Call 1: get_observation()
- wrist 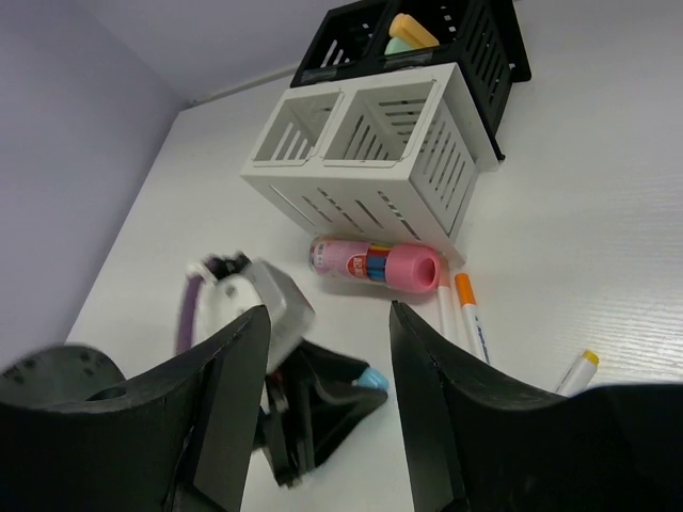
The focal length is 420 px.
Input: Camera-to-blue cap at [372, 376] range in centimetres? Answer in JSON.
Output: {"value_cm": 33.7}
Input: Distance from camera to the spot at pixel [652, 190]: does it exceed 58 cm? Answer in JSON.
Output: {"value": false}
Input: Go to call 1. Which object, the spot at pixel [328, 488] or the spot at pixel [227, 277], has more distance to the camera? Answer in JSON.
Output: {"value": "spot at pixel [328, 488]"}
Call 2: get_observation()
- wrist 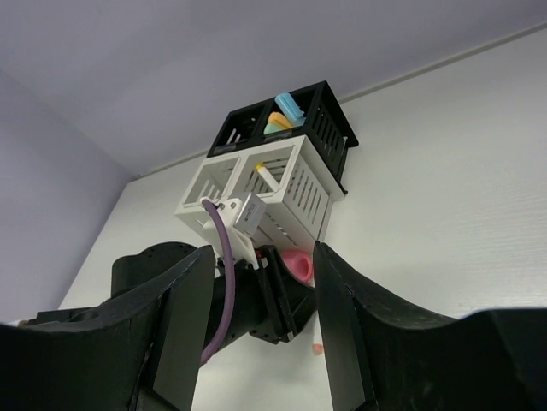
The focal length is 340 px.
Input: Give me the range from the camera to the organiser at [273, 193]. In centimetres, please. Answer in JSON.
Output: {"value_cm": 38.3}
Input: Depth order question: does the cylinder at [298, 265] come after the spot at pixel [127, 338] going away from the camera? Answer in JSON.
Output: {"value": true}
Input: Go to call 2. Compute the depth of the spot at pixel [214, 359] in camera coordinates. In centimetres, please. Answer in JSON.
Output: {"value_cm": 45.3}
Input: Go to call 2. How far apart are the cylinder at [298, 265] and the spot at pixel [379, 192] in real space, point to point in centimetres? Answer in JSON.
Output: {"value_cm": 15.6}
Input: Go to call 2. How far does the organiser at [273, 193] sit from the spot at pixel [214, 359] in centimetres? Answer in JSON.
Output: {"value_cm": 24.4}
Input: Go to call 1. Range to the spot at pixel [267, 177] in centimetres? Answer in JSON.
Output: {"value_cm": 37.6}
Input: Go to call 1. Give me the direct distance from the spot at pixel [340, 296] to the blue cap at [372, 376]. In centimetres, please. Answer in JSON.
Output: {"value_cm": 11.8}
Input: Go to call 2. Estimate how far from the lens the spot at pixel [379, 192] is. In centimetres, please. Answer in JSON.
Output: {"value_cm": 47.3}
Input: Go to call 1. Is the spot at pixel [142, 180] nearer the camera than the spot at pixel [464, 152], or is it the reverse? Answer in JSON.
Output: {"value": "spot at pixel [464, 152]"}
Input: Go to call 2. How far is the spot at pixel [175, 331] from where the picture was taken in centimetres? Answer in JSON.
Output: {"value_cm": 9.1}
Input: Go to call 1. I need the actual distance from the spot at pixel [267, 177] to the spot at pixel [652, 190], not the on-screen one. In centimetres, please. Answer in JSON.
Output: {"value_cm": 31.0}
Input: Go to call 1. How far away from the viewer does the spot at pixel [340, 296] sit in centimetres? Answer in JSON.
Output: {"value_cm": 43.8}
